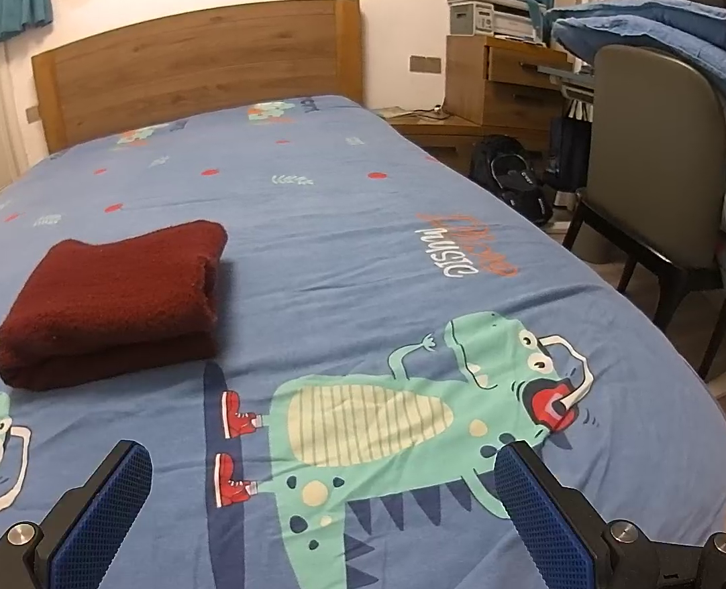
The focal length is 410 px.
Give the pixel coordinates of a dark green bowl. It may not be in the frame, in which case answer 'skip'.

skip

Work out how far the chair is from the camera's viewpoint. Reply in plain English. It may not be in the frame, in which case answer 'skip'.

Seen from the camera, the chair lies at a depth of 70.0 centimetres.

